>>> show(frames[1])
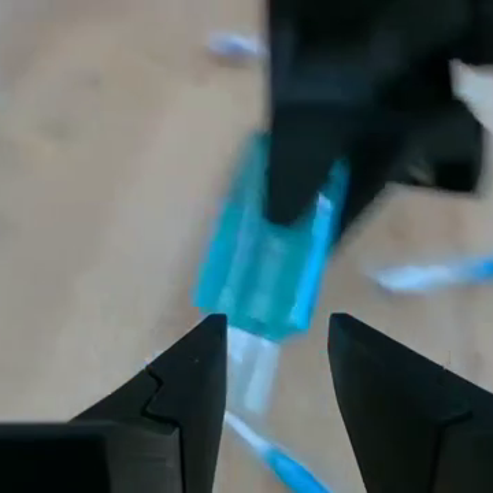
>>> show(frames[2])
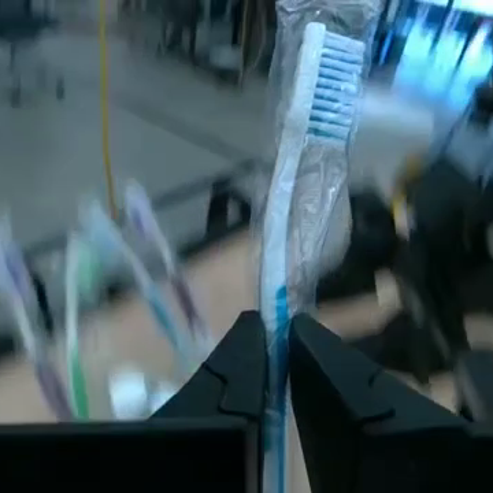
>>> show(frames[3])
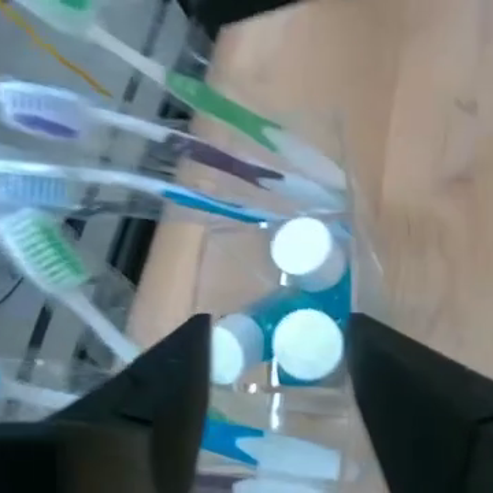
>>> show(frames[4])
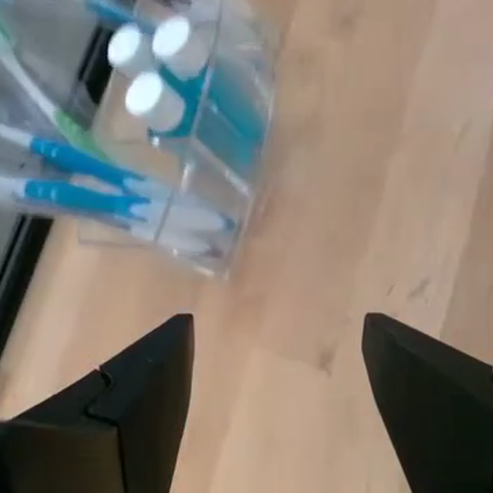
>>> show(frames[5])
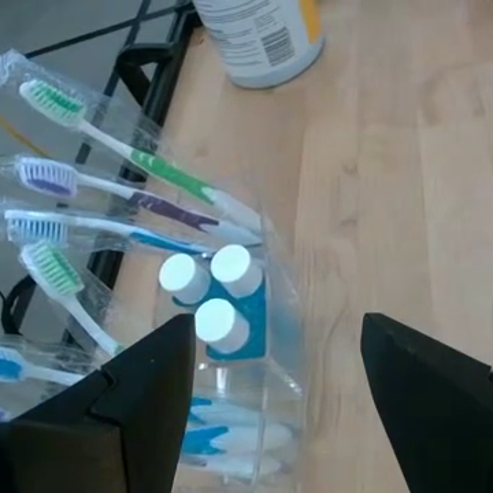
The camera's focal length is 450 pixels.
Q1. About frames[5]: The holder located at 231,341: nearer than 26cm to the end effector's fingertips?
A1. Yes.

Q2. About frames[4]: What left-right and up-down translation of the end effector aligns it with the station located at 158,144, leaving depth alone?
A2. Correction is 5cm to the left and 3cm up.

